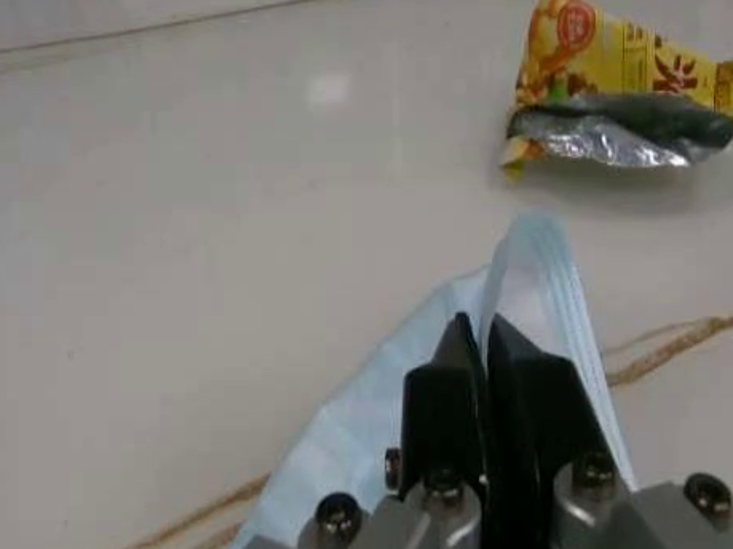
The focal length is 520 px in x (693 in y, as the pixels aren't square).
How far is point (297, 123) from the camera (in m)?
0.273
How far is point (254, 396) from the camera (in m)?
0.177
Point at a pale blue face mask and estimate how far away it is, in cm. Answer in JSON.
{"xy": [348, 441], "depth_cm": 15.2}
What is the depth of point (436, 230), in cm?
21.8
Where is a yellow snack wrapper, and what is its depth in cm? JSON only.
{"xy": [610, 93], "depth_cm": 20.3}
